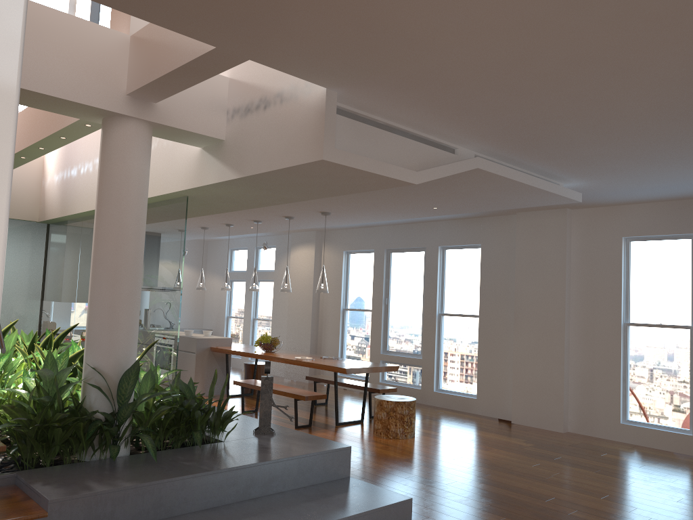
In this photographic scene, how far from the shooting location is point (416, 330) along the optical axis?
9.16m

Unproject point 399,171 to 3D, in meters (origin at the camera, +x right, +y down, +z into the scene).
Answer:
(0.36, -0.60, 4.09)

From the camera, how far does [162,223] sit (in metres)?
5.39

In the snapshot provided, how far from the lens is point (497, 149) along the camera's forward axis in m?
4.85

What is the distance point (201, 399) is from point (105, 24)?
6225 mm

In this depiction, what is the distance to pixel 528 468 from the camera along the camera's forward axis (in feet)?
17.8

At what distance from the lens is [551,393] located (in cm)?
730

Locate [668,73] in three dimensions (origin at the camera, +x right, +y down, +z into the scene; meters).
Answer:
(1.71, -0.99, 3.19)

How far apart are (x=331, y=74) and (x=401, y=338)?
6.43 metres

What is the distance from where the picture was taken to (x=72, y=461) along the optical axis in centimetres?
379

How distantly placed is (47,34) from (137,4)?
4.14ft

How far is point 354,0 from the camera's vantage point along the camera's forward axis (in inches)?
101

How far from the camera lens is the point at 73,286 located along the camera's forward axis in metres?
6.86

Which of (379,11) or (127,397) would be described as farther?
(127,397)

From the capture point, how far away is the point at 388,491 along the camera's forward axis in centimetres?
409

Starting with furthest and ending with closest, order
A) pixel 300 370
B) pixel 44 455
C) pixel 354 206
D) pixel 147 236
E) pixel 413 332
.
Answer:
pixel 300 370 > pixel 413 332 > pixel 354 206 > pixel 147 236 > pixel 44 455

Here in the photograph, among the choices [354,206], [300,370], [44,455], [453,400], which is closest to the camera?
[44,455]

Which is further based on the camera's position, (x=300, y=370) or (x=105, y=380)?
(x=300, y=370)

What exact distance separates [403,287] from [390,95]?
19.4 feet

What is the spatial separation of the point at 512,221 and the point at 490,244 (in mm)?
449

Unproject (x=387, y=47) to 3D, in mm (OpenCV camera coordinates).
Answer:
(206, -1073, 3026)

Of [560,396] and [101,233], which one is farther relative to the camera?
[560,396]

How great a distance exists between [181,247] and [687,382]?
5.40 metres
